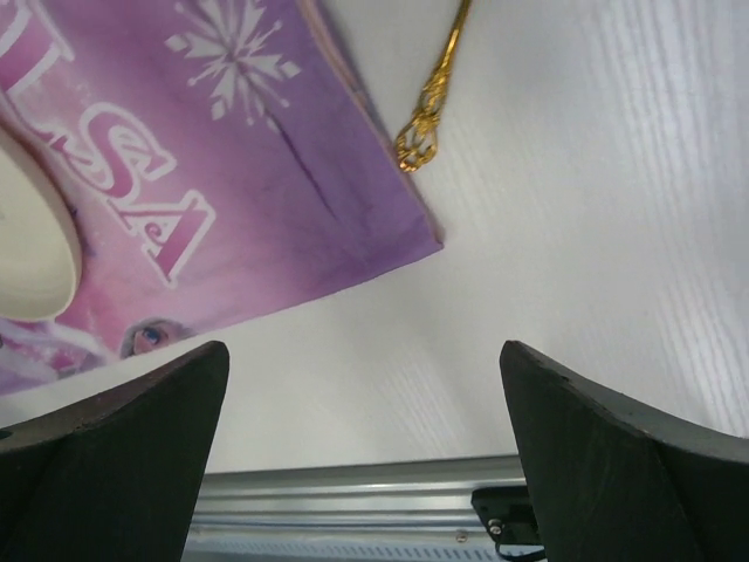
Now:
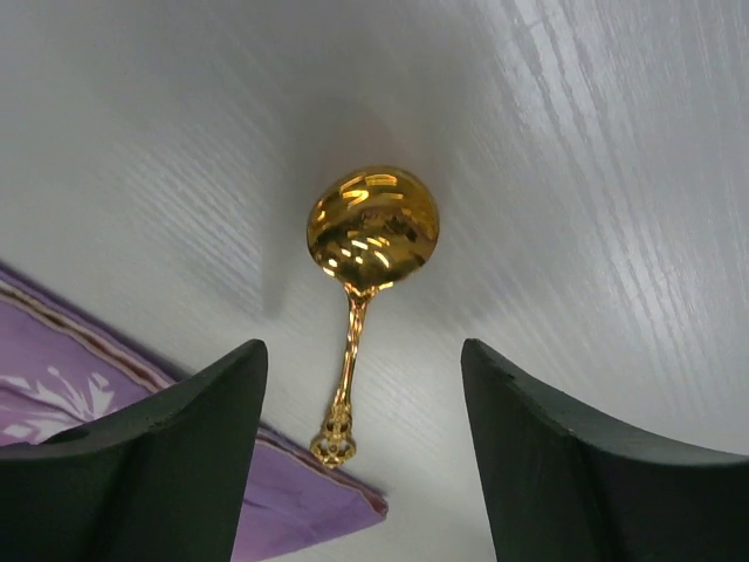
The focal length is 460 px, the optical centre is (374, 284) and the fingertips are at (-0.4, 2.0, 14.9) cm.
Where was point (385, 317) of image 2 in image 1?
out of view
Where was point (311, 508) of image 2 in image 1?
[374, 234]
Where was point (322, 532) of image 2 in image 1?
[376, 264]
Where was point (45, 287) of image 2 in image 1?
out of view
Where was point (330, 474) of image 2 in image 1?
[404, 180]
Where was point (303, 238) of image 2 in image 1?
out of view
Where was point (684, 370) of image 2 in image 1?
out of view
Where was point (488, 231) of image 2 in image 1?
out of view
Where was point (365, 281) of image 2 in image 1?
out of view
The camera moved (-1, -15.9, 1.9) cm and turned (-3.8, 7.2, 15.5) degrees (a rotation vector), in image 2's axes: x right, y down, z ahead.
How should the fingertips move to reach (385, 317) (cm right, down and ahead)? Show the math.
Match in image 1: out of view, so can't triangulate
Depth ≈ 15.4 cm
Right of the camera = (x - centre x) × depth / focal length = (385 - 374) × 15.4 / 460 = 0.4 cm
Down from the camera = (y - centre y) × depth / focal length = (317 - 284) × 15.4 / 460 = 1.1 cm
From the fingertips = (right, down, depth) - fingertips = (0.4, 1.1, 15.4) - (-0.4, 2.0, 14.9) = (0.8, -0.9, 0.5) cm
If I closed now, would that point be between the fingertips? maybe
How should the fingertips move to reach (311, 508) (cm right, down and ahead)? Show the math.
Match in image 1: (374, 234)
Lens distortion: small
Without the rotation = (374, 234) rotated by (3.8, -7.2, -15.5) degrees = (298, 212)
Parallax in y = 212 - 508 = -296 px
Pixels from centre = 212 - 284 = -72 px
Depth = (focal length × move down - pixels from centre × move ahead) / parallax = (460 × (-15.9) - (-72) × 1.9) / (-296) = (-7314 - (-136.8)) / (-296) = -7177.2 / (-296) = 24.2 cm
Right of the camera = (x - centre x) × depth / focal length = (311 - 374) × 24.2 / 460 = -3.3 cm
Down from the camera = (y - centre y) × depth / focal length = (508 - 284) × 24.2 / 460 = 11.8 cm
From the fingertips = (right, down, depth) - fingertips = (-3.3, 11.8, 24.2) - (-0.4, 2.0, 14.9) = (-2.9, 9.8, 9.3) cm
If I closed now, would that point be between the fingertips? no
